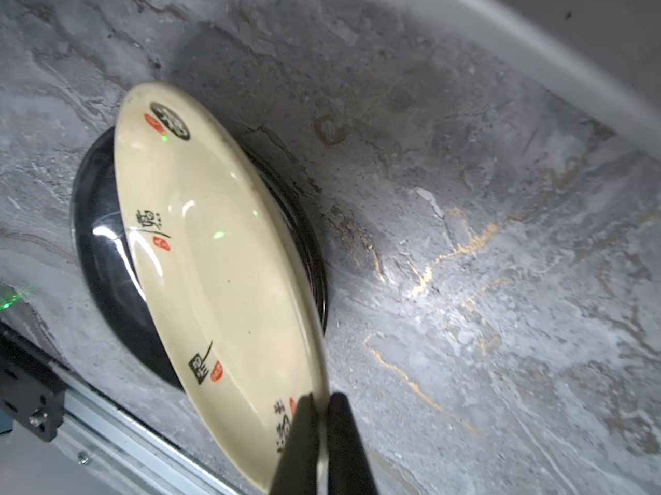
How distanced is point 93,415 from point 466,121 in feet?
1.101

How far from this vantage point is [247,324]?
0.152 meters

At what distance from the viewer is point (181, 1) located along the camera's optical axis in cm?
14.3

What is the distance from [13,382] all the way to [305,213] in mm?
304

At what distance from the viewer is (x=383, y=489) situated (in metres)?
0.218

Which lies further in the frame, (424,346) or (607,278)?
(424,346)

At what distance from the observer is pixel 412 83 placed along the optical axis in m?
0.130

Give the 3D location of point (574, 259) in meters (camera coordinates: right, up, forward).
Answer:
(0.094, -0.004, 0.138)

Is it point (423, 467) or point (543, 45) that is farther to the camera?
point (423, 467)

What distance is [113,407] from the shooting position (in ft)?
0.906

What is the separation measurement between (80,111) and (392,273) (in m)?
0.185

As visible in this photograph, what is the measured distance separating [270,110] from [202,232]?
0.193ft

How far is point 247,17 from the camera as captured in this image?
0.138m

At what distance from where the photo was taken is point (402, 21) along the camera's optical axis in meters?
0.122

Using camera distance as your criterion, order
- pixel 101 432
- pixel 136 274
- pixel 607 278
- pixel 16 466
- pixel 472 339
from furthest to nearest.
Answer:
1. pixel 16 466
2. pixel 101 432
3. pixel 136 274
4. pixel 472 339
5. pixel 607 278

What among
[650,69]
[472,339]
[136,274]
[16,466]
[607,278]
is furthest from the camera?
[16,466]

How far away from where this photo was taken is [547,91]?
0.119 m

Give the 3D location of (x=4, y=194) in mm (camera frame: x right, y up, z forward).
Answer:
(-220, 33, 227)

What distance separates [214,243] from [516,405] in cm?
15.5

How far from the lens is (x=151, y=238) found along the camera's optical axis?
17.5 cm

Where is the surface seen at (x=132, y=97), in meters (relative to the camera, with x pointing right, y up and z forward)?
(-0.073, 0.052, 0.123)

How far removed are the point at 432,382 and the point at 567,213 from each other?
9.6 centimetres

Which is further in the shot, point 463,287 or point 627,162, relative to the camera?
point 463,287
